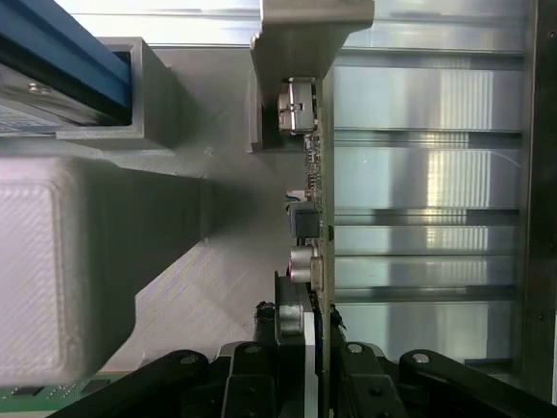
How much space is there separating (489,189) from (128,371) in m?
0.204

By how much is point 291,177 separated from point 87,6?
0.422 ft

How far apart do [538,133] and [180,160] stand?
170mm

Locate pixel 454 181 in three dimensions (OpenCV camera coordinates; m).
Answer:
(0.090, -0.014, 0.192)

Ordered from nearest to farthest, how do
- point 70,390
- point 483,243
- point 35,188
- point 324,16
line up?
point 35,188, point 324,16, point 70,390, point 483,243

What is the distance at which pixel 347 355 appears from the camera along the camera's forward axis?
4.20 inches

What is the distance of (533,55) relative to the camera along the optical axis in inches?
6.86

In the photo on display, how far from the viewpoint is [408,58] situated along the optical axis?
7.36 inches

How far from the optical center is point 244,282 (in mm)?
188

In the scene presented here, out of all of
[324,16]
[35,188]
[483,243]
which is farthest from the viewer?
[483,243]

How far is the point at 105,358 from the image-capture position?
5.0 centimetres

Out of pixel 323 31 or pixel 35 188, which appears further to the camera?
pixel 323 31

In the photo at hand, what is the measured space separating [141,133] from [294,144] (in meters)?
0.069

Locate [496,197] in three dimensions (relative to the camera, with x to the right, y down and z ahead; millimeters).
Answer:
(112, -6, 193)

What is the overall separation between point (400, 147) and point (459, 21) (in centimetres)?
6.9

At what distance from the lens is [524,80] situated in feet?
0.602

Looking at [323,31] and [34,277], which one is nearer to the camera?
[34,277]

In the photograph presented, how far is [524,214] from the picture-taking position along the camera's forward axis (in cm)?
18.2

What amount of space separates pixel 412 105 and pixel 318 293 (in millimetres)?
115

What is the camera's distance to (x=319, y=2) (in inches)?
2.59

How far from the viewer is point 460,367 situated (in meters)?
0.100

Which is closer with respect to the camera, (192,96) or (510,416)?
(510,416)

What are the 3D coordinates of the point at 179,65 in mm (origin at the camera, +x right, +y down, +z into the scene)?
(-48, -69, 180)
